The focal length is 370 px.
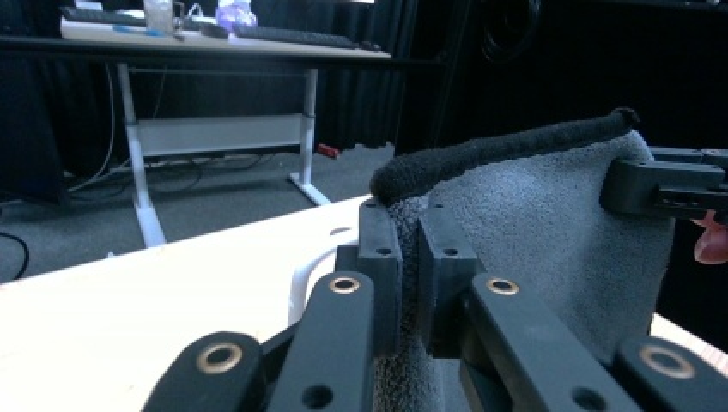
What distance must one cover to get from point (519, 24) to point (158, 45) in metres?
1.143

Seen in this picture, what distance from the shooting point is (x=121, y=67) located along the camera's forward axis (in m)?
1.267

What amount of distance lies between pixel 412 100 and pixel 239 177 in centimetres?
98.9

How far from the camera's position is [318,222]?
53.2 cm

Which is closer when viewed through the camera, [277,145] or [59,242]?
[59,242]

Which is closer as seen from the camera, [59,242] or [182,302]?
[182,302]

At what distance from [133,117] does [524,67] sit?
56.25 inches

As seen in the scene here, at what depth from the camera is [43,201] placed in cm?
128.9

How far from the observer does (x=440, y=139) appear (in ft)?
4.994

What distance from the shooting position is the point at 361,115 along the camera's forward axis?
245.4cm

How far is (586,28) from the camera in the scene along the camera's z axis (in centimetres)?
112.9

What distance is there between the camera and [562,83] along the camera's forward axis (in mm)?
1221

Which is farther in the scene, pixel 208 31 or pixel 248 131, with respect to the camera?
pixel 248 131

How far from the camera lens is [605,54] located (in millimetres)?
1097

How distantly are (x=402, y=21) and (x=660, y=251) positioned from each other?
250.7 centimetres

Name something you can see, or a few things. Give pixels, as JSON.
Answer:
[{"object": "white handle", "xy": [303, 284]}]

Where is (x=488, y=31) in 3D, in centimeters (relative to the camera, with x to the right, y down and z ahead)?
(46.8, -66.0, 140.0)

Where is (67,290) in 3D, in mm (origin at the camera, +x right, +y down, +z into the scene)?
(-290, 83, 361)
